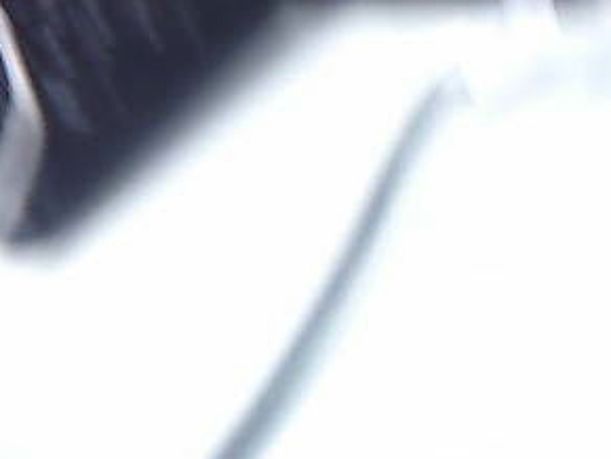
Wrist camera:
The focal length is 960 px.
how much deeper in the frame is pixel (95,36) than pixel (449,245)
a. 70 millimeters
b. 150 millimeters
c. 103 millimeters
a

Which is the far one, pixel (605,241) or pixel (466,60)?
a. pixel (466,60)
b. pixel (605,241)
a

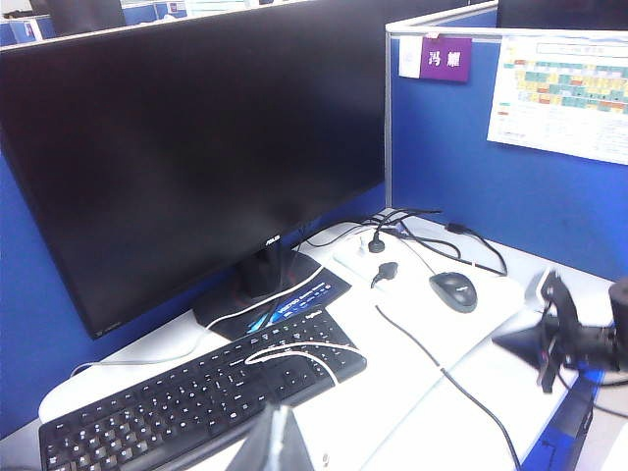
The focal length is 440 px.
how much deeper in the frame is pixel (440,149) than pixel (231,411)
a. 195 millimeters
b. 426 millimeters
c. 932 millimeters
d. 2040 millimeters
b

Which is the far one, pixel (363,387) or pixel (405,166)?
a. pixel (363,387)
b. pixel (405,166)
b

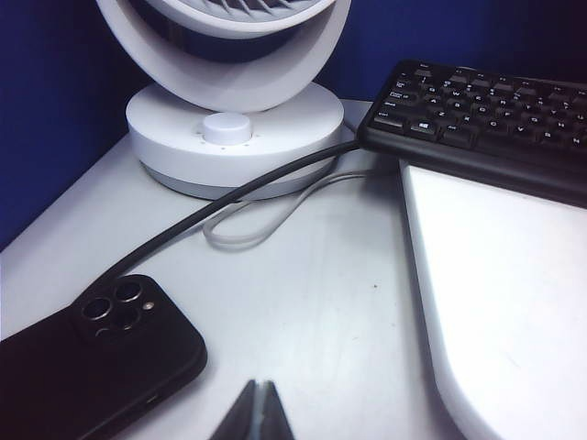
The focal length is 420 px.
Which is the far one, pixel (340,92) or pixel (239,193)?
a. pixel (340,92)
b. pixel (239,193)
a

